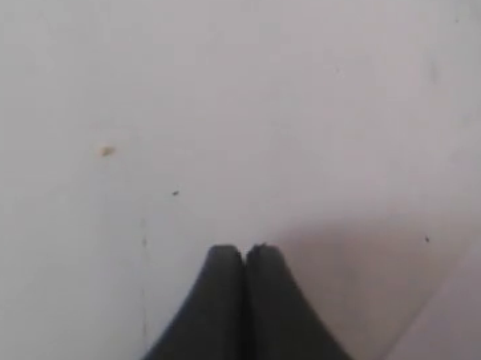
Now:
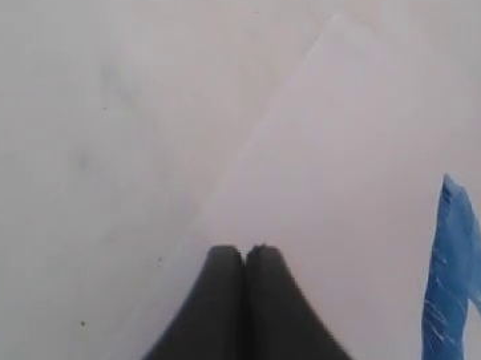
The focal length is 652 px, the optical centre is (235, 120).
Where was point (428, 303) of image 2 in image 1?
out of view
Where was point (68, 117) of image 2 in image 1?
[416, 26]
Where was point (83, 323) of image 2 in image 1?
[421, 242]
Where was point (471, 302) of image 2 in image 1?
out of view
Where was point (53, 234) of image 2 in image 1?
[397, 144]
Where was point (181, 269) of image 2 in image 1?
out of view
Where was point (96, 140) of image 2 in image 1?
[442, 54]
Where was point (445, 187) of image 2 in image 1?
out of view
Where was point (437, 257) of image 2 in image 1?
out of view
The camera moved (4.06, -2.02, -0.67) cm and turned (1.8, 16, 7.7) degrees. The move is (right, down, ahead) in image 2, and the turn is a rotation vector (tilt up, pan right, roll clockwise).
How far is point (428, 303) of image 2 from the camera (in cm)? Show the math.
In image 1: out of view, so can't triangulate
Depth by eye ≈ 22.2 cm
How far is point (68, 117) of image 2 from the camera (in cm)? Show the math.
In image 1: (416, 26)
Lens distortion: small
Corrected for the turn = (416, 26) rotated by (-1.8, -16, -7.7) degrees = (217, 39)
Parallax in x = 217 − 68 = 149 px
Pixels from centre = 217 − 235 = -18 px
Depth = (focal length × move right − pixels from centre × move ahead) / parallax = (652 × 4.06 − (-18) × (-0.67)) / 149 = (2647.12 − 12.06) / 149 = 2635.06 / 149 = 17.7 cm
